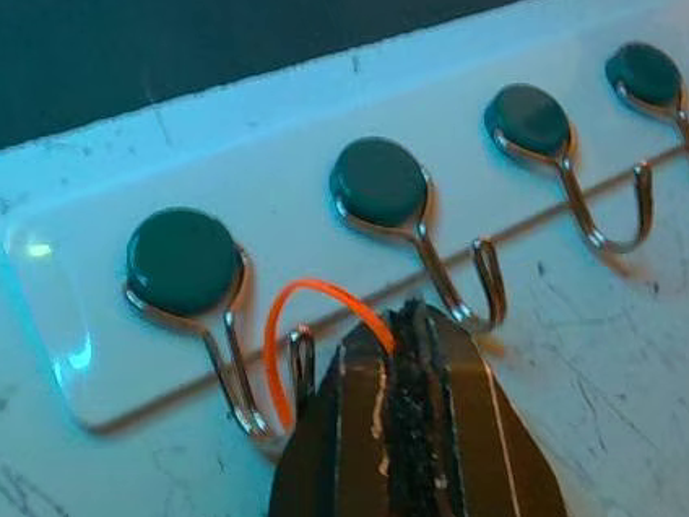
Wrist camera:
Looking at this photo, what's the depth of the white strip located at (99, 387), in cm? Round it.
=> It's about 12 cm away.
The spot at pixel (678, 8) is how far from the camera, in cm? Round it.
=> Looks like 22 cm.
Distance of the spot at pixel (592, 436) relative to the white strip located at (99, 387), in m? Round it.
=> Best guess: 0.10 m.
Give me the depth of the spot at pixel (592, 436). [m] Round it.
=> Estimated at 0.15 m.
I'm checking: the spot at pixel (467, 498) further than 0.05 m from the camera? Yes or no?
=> Yes.
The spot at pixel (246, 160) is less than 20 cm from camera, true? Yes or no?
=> Yes.
